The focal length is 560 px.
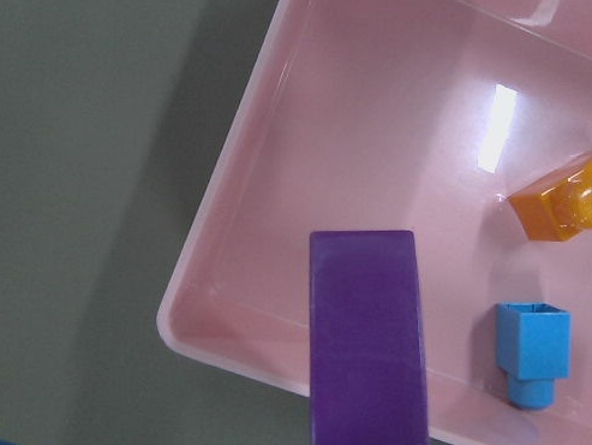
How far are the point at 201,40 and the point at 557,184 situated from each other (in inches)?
8.71

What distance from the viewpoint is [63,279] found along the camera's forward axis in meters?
0.324

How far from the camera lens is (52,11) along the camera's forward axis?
0.325 metres

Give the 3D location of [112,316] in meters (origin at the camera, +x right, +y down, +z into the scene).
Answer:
(-0.104, 0.053, 0.325)

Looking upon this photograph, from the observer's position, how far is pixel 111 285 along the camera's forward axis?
326mm

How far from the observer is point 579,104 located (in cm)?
34.1

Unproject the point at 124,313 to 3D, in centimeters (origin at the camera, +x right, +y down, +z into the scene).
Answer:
(-9.7, 5.1, 32.6)

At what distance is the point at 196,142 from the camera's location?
0.329m

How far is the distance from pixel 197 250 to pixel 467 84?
201mm

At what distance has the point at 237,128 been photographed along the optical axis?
0.731 feet

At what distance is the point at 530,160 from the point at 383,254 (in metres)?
0.235

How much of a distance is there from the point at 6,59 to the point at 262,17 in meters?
0.146

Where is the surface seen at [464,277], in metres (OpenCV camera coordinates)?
(0.103, 0.033, 0.336)

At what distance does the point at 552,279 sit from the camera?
34.0 centimetres

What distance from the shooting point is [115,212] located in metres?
0.326

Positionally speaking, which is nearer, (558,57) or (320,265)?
(320,265)

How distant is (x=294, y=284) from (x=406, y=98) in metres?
0.131

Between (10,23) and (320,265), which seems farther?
(10,23)

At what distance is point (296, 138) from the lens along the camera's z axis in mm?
331

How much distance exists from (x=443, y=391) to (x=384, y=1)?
0.757 feet
